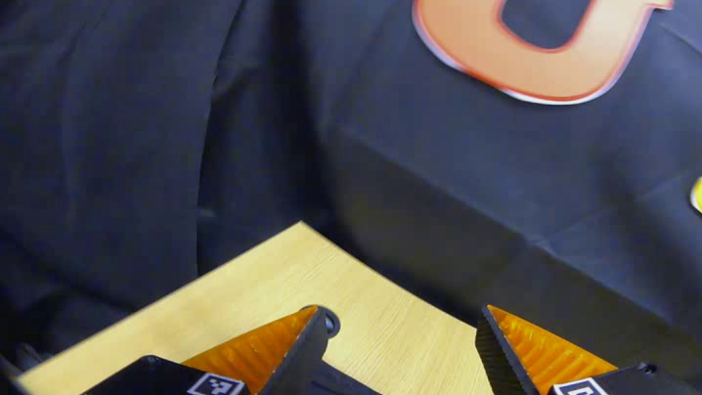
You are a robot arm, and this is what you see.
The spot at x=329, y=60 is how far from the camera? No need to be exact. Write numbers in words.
seventeen inches
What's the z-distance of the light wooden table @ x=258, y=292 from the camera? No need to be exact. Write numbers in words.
fifteen inches
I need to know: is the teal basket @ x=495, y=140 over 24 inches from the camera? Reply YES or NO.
can't see any teal basket
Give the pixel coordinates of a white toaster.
white toaster not found
